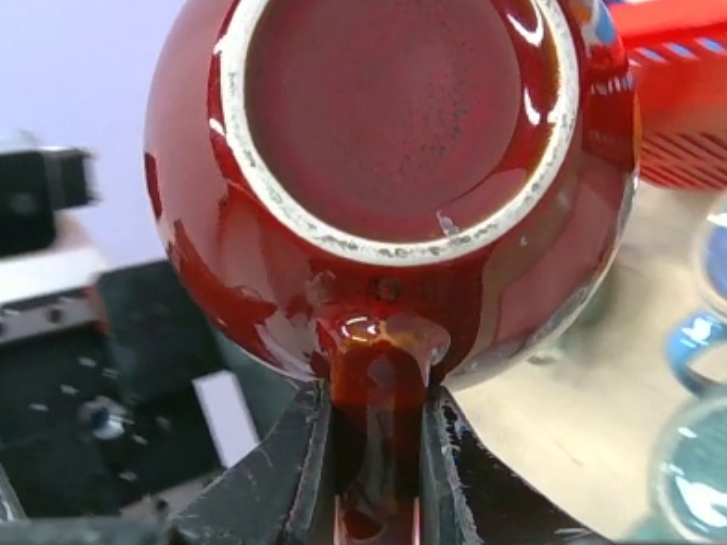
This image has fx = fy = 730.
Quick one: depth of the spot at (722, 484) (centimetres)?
31.9
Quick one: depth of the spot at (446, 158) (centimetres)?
11.2
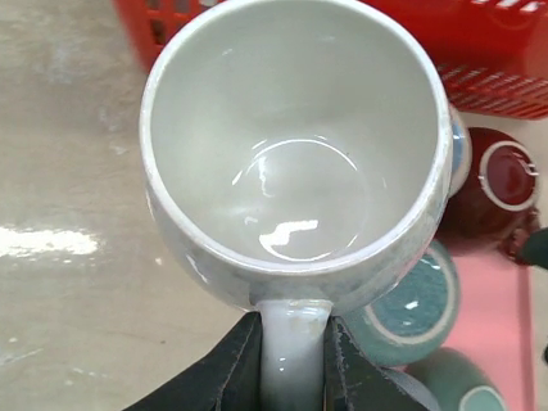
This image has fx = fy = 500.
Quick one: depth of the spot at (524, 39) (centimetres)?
30.4
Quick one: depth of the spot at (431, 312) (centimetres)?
33.7
